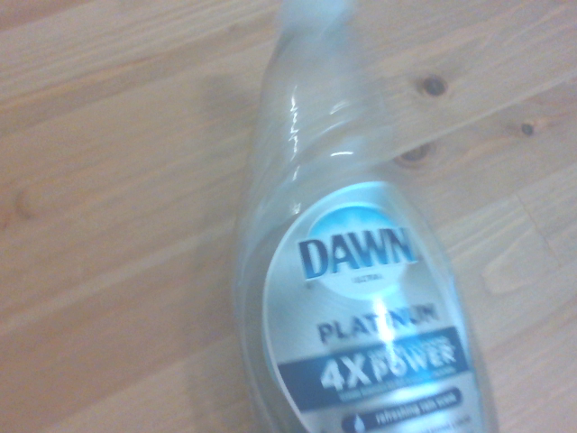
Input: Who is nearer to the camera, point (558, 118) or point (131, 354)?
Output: point (131, 354)
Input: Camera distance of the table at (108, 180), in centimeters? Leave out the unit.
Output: 28.5
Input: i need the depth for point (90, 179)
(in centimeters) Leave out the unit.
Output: 28.4
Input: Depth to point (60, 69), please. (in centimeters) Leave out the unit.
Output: 30.1
